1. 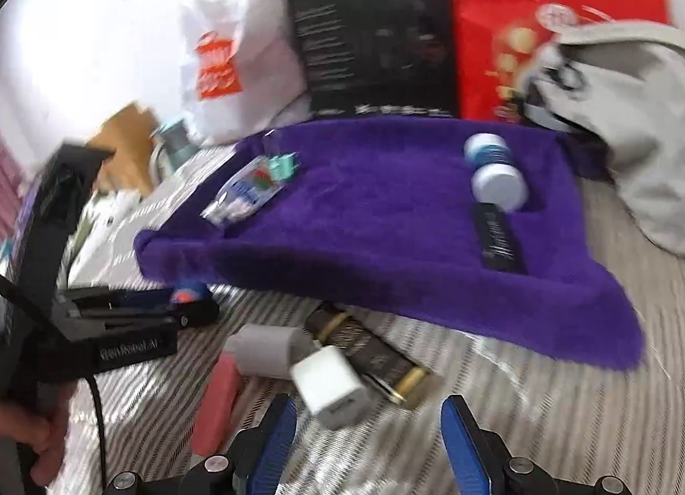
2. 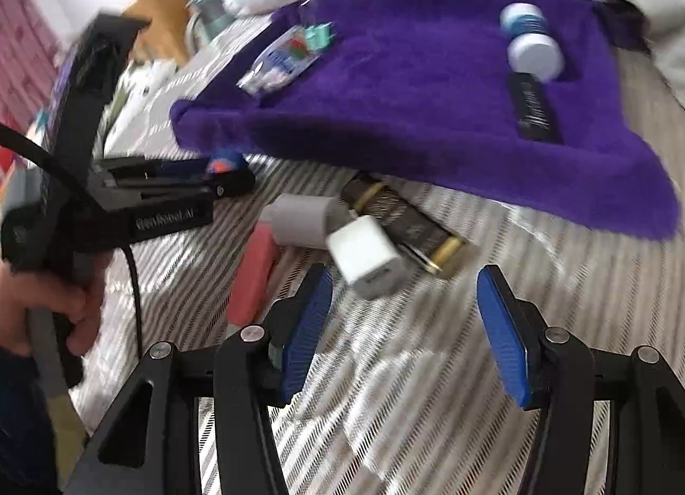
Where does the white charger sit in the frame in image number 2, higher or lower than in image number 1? Higher
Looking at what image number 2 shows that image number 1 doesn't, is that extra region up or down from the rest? Down
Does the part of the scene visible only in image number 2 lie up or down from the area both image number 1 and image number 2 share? Down
